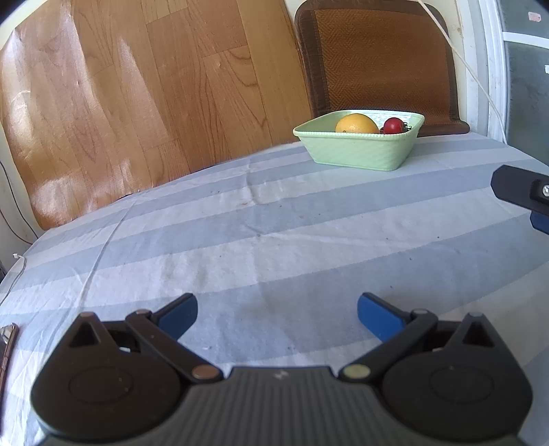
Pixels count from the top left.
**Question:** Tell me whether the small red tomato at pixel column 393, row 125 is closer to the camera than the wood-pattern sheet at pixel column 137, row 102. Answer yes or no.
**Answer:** yes

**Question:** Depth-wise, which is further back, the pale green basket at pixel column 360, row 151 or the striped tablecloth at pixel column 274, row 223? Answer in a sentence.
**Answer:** Depth comparison of the pale green basket at pixel column 360, row 151 and the striped tablecloth at pixel column 274, row 223: the farther is the pale green basket.

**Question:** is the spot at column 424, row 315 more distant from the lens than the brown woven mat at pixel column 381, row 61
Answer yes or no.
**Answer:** no

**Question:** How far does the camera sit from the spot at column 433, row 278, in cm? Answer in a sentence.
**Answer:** Measured from the camera, the spot at column 433, row 278 is 15.4 cm away.

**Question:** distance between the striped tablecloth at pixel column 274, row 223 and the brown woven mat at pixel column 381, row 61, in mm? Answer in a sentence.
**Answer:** Going straight from the striped tablecloth at pixel column 274, row 223 to the brown woven mat at pixel column 381, row 61 covers 422 mm.

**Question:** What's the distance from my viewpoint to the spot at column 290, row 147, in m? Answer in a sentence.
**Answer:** The range from the camera to the spot at column 290, row 147 is 0.485 m.

